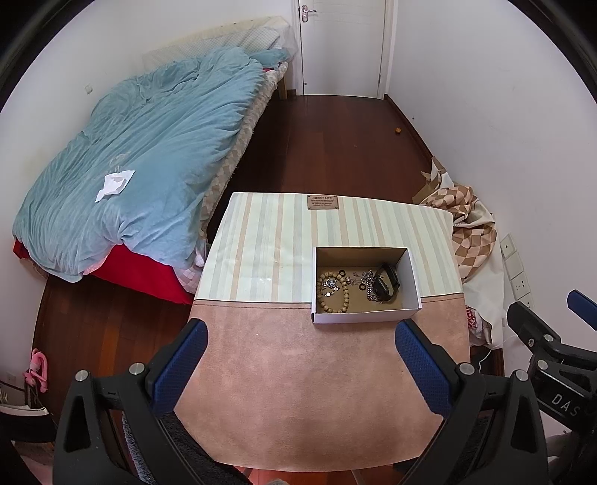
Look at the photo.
Compared with the spot at (307,312), the spot at (355,182) is farther from the lens by 82.2 cm.
Measured from the camera, the spot at (360,207) is 53.5 cm away.
The distance from the camera to the spot at (187,174) is 46.3 cm.
